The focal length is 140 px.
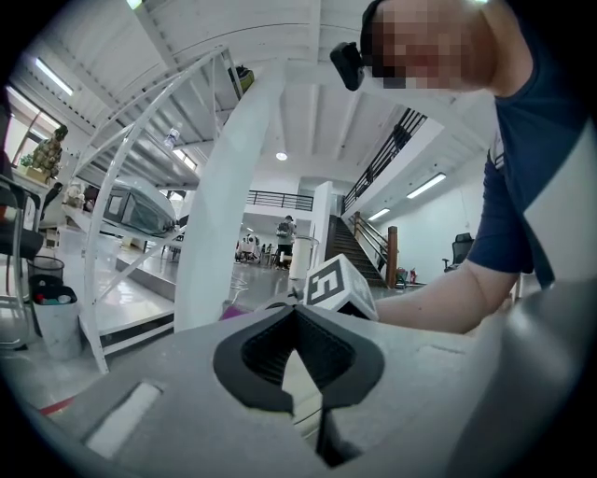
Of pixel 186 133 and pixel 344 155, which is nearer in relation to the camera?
pixel 186 133

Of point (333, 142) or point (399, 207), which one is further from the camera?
point (333, 142)

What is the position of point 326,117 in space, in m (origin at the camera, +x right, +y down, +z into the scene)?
(1.107, -4.572, 4.374)

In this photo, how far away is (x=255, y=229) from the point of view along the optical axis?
6.97 meters

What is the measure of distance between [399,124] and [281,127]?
4553 mm

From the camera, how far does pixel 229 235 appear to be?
77.5 cm

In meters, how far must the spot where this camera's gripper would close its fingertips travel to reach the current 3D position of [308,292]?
0.06

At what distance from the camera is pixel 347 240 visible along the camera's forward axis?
4216mm

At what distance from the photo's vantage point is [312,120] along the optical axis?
14.923 feet

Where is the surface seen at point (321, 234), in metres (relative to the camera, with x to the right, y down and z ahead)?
(0.494, -0.040, 2.828)

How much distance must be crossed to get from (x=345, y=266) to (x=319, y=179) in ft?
23.68

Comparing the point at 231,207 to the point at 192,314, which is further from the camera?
the point at 231,207

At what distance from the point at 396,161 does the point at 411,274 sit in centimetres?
291.3

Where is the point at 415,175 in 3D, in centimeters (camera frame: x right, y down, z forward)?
(280.2, -146.2, 259.6)

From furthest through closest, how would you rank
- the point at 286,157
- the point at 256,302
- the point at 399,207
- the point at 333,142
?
the point at 286,157, the point at 333,142, the point at 399,207, the point at 256,302

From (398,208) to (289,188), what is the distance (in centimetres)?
487.0

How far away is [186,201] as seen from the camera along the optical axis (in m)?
4.66

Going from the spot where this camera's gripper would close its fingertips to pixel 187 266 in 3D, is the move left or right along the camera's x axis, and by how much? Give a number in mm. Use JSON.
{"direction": "left", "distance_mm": 561}

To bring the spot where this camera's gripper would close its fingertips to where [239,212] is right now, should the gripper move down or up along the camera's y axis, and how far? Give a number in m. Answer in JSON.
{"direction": "up", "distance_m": 0.208}

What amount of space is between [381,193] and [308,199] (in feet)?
12.18

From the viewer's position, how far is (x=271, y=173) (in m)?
6.96

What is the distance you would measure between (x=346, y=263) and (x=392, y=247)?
308.7cm

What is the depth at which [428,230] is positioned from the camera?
2.77 metres

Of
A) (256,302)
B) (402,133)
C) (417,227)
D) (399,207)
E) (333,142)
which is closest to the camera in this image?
(256,302)

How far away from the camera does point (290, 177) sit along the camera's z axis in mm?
6833

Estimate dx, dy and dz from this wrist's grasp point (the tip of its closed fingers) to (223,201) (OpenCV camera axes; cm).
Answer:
(-40.3, -24.5, 58.6)

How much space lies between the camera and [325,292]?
0.483 feet
